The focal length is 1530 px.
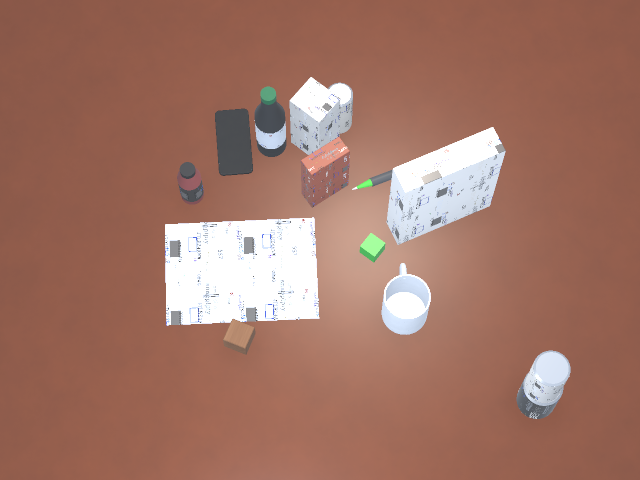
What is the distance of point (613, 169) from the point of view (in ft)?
10.115

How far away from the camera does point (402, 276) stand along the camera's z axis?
9.506ft

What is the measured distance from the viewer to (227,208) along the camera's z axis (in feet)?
10.016

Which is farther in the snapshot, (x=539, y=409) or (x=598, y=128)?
(x=598, y=128)

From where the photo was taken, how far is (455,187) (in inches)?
112.64

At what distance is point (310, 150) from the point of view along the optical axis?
3.062 meters

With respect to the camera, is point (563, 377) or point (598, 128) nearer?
point (563, 377)

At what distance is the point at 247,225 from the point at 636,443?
86.2 centimetres

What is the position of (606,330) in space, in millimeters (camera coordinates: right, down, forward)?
(555, 175, 2965)

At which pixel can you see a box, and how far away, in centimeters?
(314,116), 290.7 centimeters

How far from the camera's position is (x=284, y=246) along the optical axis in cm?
302.5

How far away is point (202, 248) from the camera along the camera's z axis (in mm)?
3023

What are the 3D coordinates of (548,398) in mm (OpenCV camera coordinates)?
(414, 287, 2770)

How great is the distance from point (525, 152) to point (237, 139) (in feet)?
1.914

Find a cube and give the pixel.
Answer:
[239,336]

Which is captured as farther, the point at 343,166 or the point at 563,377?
the point at 343,166

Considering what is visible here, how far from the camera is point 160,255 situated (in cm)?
301.8

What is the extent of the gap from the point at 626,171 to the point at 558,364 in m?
0.558

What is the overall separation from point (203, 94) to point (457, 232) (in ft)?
1.951
